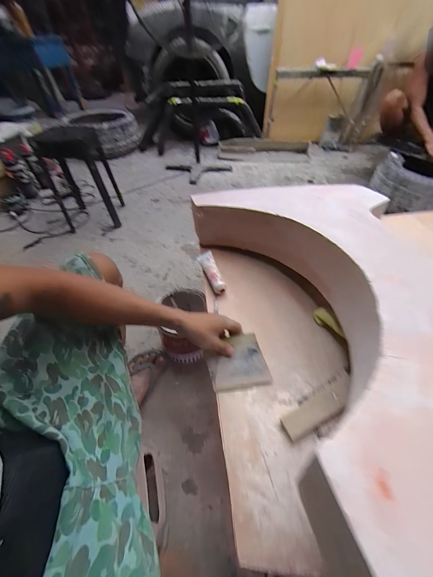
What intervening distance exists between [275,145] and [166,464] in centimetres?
217.0

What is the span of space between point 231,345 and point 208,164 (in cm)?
185.2

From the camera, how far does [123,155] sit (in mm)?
1916

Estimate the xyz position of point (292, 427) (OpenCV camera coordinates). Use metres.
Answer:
(0.133, 0.244, 0.398)

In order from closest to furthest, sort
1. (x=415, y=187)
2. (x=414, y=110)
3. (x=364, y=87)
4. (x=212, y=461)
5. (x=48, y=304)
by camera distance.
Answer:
(x=48, y=304), (x=212, y=461), (x=415, y=187), (x=414, y=110), (x=364, y=87)

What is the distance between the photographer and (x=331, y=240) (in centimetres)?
47.0

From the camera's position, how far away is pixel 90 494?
0.299 meters

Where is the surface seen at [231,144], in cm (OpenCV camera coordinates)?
(12.3, -119.5, 188.7)

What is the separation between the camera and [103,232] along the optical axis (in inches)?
49.05

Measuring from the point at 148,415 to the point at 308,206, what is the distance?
0.753 metres

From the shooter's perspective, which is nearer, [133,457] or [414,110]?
[133,457]

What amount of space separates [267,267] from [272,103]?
197.8 centimetres

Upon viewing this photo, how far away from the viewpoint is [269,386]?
0.456m

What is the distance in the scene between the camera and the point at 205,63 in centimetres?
157.1

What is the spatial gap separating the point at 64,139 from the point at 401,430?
142.9 cm

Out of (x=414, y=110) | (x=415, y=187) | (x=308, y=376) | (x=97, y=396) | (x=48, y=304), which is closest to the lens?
(x=48, y=304)

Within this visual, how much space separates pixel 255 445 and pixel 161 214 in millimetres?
1286

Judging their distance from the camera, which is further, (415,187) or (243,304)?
(415,187)

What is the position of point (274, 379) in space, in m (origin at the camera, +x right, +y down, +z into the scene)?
(0.119, 0.187, 0.467)

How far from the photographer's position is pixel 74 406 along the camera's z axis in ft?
1.209

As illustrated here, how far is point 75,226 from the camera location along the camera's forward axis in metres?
1.301

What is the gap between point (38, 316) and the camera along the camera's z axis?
0.401 metres

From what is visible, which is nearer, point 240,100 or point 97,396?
point 97,396
